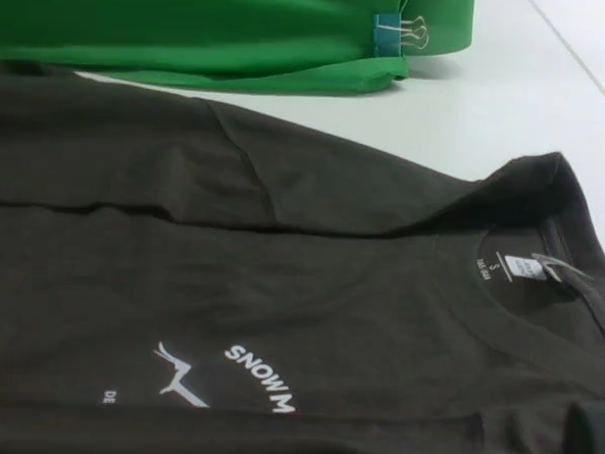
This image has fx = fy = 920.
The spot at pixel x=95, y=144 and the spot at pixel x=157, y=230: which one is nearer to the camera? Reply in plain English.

Measured from the camera, the closer of the spot at pixel x=95, y=144 and the spot at pixel x=157, y=230 is the spot at pixel x=157, y=230.

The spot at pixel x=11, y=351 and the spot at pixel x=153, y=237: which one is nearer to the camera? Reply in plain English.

Measured from the camera, the closer of the spot at pixel x=11, y=351 and the spot at pixel x=153, y=237 is the spot at pixel x=11, y=351.

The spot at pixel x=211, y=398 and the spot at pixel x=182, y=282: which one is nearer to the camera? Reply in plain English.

Measured from the camera, the closer of the spot at pixel x=211, y=398 and the spot at pixel x=182, y=282 is the spot at pixel x=211, y=398.

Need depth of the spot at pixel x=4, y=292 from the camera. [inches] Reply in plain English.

By my estimate, the spot at pixel x=4, y=292 is 17.0 in from the camera.

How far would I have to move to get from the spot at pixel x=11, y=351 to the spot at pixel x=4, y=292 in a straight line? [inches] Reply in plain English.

Measured in 3D, the distance from the spot at pixel x=11, y=351 to the spot at pixel x=4, y=292 is 1.7 in.

